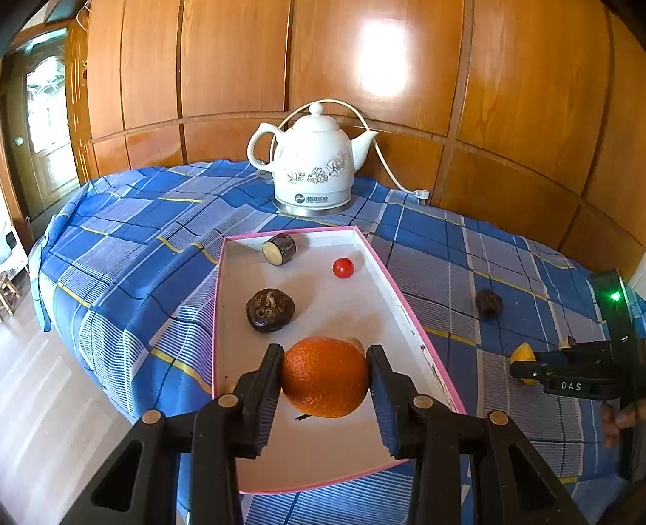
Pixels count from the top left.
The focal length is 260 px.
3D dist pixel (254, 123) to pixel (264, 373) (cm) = 67.9
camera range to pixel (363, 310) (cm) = 28.2
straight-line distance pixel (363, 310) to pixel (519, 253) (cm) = 40.3
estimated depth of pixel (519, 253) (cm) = 43.2
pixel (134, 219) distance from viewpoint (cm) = 44.8
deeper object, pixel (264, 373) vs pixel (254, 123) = pixel (254, 123)
